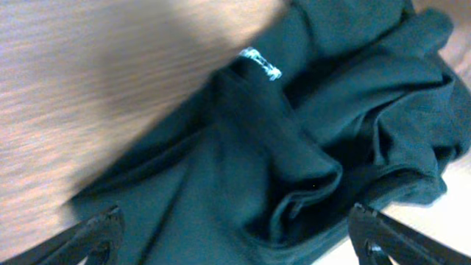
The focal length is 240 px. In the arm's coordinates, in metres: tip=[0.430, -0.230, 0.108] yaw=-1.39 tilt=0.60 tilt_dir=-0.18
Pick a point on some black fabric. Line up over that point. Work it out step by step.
Black fabric: at (236, 186)
Where the gripper would land: (206, 186)
Offset right in the image: about 0.024 m
Offset up in the image: about 0.000 m
Image right, in the arm's axes = (cos(yaw), sin(yaw)) = (cos(-1.39), sin(-1.39)) = (0.180, -0.984)
Image up, in the arm's axes = (-sin(yaw), cos(yaw)) = (0.984, 0.180)
Move = offset right * image right + offset up * image up = 0.024 * (0.180, -0.984) + 0.000 * (0.984, 0.180) = (0.004, -0.024) m
New position = tip + move = (0.430, -0.230) + (0.004, -0.024) = (0.434, -0.254) m
Length of the move = sqrt(0.004^2 + (-0.024)^2) = 0.024 m
Lined up before the move (within 0.02 m)? 0.024 >= 0.02, so no
